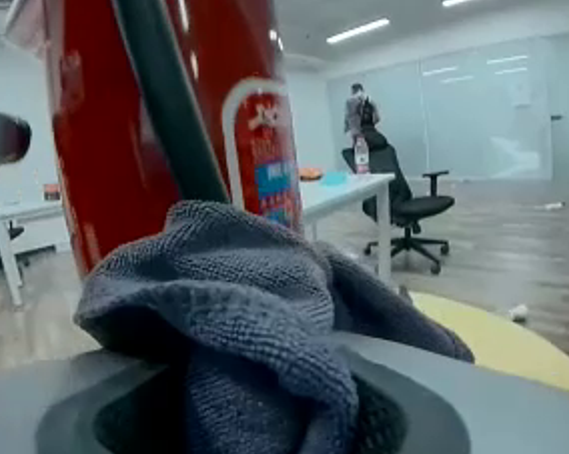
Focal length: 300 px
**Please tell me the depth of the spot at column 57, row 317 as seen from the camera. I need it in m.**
About 1.84 m

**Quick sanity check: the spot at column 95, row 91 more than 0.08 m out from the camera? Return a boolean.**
True

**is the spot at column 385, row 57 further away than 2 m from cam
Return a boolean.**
True

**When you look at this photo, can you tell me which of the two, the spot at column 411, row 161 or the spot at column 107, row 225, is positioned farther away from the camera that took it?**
The spot at column 411, row 161

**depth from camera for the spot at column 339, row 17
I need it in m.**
About 5.34 m

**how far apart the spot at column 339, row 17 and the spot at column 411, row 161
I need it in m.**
About 3.33 m

